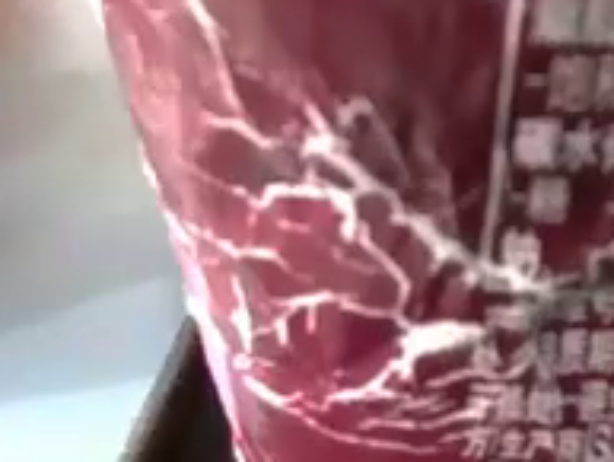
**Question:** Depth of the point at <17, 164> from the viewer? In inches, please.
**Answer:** 13.1 inches

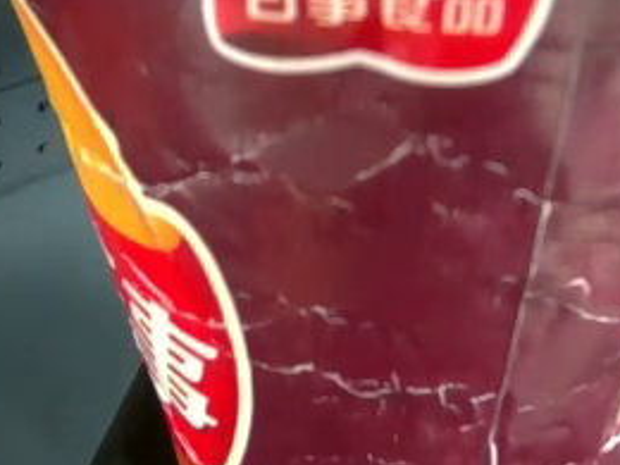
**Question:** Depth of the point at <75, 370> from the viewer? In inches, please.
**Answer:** 12.5 inches

